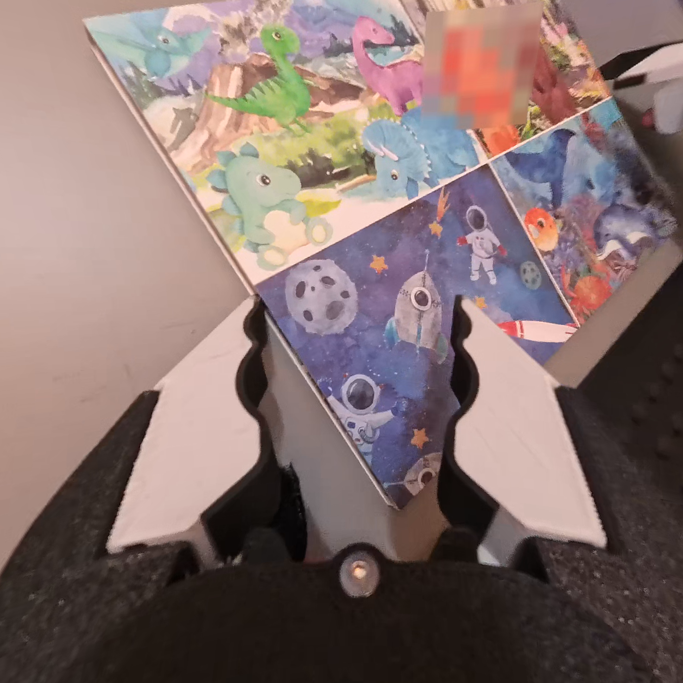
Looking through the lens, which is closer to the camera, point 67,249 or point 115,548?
point 115,548

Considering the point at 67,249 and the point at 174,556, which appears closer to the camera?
the point at 174,556

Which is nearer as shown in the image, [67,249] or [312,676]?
[312,676]

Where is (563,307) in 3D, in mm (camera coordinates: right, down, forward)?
(136, -21, 219)

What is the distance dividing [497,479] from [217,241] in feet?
0.448

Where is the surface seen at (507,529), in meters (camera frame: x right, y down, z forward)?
(0.029, 0.033, 0.063)

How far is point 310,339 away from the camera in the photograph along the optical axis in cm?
16.3

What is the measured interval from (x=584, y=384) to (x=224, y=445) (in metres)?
0.217

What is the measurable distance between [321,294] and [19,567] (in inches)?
5.03

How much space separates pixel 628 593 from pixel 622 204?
0.299 m

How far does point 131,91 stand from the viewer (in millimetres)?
152

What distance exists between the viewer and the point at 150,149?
15.2 cm

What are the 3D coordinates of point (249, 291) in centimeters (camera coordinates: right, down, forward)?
(-3.8, -2.1, 15.8)

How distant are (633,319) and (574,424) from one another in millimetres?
236

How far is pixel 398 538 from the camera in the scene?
0.167m

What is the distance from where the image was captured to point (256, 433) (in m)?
0.079

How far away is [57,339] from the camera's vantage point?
133mm

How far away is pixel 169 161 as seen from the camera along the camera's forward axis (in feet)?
0.504

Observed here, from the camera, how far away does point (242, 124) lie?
0.166m

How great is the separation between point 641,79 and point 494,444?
0.857 feet

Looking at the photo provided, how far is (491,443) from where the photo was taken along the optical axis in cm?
7.4
